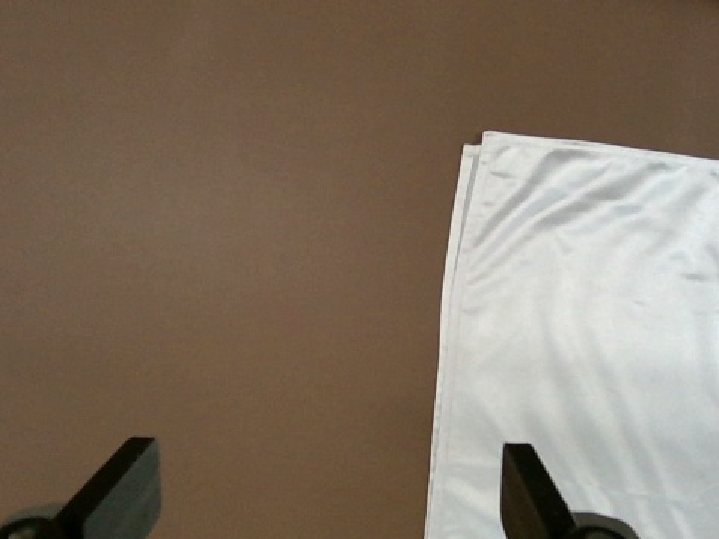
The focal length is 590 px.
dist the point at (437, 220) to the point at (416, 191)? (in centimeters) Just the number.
3.6
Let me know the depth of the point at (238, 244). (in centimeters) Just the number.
60.4
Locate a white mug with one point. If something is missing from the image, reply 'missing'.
missing
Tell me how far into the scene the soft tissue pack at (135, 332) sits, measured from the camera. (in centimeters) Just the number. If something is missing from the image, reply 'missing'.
missing
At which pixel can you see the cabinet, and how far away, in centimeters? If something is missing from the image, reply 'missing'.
missing
